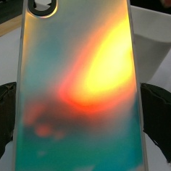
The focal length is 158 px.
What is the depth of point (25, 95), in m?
0.083
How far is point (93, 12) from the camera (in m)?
0.092
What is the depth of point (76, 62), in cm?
8.6
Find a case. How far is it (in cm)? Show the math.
Position in the image: (77, 90)
Endpoints: (17, 87), (138, 87)
Size in the image = 138 - 17 = 121 px
Real size: about 6.4 cm
Distance = focal length * real size / size in the image = 158 * 6.4 / 121 = 8.4 cm
